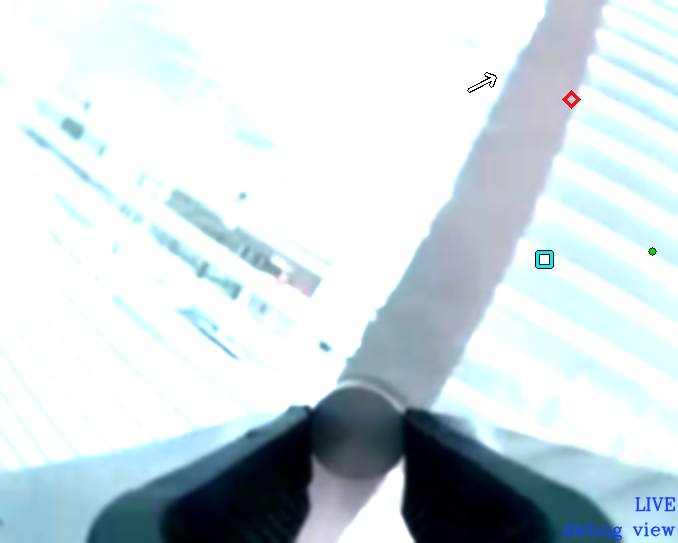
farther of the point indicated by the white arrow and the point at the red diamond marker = the point indicated by the white arrow
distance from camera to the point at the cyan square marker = 12.5 cm
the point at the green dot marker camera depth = 11.7 cm
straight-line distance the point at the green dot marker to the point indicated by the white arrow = 10.3 cm
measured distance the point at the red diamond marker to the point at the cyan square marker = 7.0 cm
